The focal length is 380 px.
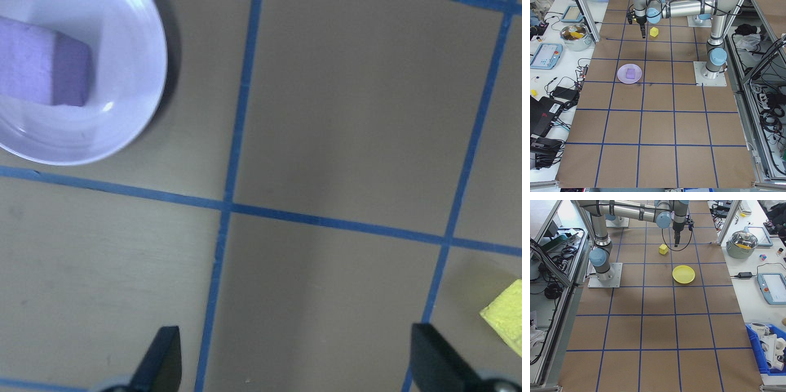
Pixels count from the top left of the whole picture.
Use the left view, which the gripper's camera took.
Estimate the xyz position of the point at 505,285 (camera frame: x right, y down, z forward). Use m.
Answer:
(0.269, 0.104, 0.422)

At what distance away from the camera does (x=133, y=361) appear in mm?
420

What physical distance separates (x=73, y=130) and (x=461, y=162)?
1.282 feet

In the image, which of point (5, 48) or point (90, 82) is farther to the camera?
point (90, 82)

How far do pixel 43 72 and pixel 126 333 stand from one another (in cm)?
27.6

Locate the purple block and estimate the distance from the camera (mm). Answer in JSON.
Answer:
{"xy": [41, 61], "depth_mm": 295}

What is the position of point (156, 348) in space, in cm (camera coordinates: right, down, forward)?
(-3.6, 5.1, 12.5)

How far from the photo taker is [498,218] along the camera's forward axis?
0.41m

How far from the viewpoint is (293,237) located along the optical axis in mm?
399

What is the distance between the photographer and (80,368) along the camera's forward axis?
418 mm

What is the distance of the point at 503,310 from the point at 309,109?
300mm

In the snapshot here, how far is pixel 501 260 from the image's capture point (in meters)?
0.42

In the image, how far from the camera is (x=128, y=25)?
347 millimetres

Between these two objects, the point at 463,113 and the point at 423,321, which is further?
the point at 423,321

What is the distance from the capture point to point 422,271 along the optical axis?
41.4 cm

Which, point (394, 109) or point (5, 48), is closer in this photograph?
point (5, 48)

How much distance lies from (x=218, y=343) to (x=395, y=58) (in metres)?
0.35

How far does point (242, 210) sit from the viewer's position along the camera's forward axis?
15.41 inches
